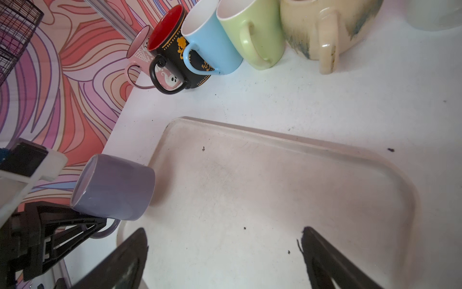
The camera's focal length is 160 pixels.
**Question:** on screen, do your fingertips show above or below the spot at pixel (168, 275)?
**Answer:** above

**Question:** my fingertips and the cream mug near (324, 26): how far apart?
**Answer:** 7.6in

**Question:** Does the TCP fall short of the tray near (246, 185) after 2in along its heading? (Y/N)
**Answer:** Y

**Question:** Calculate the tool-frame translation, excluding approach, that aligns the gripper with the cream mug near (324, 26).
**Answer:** 4.0in to the right / 4.4in up

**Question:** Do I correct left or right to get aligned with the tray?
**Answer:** right

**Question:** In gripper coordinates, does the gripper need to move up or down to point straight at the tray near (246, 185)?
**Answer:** down

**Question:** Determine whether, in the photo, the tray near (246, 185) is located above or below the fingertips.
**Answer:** above

